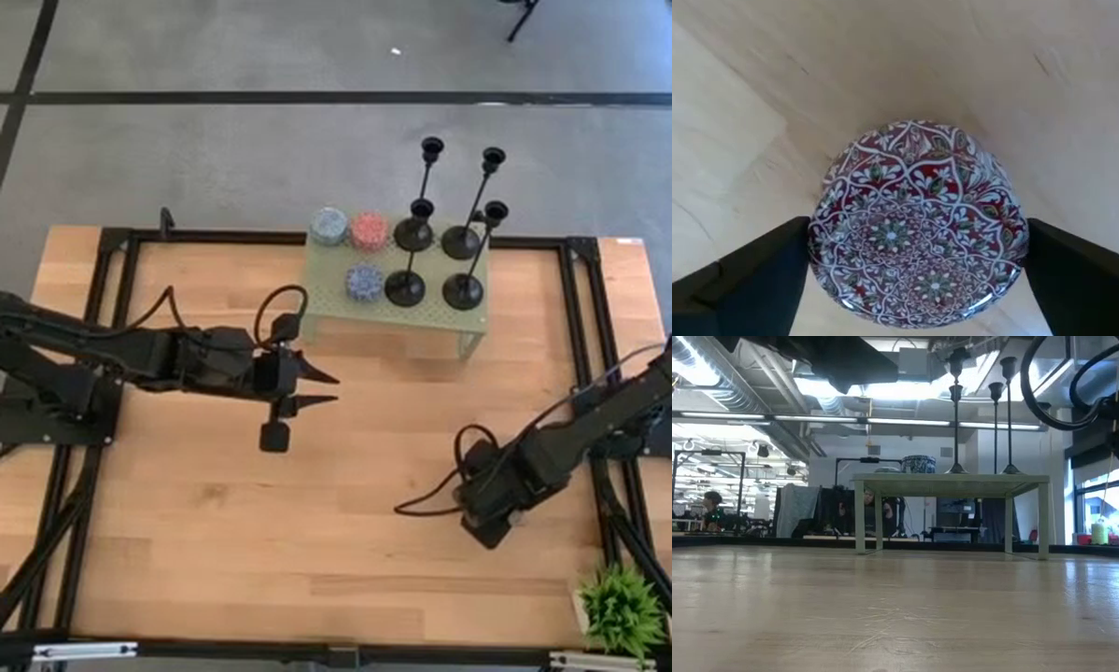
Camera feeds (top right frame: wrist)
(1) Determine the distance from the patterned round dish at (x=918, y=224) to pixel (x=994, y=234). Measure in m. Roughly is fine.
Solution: Roughly 0.02 m.
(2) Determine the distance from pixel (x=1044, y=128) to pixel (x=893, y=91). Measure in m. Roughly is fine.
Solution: Roughly 0.05 m.
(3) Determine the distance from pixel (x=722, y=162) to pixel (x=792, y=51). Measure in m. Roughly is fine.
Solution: Roughly 0.05 m.
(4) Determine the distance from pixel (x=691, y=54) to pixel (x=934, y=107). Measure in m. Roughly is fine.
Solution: Roughly 0.08 m.
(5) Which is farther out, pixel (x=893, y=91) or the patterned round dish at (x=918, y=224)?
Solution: Pixel (x=893, y=91).
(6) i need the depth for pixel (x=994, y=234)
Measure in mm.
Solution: Roughly 94 mm.
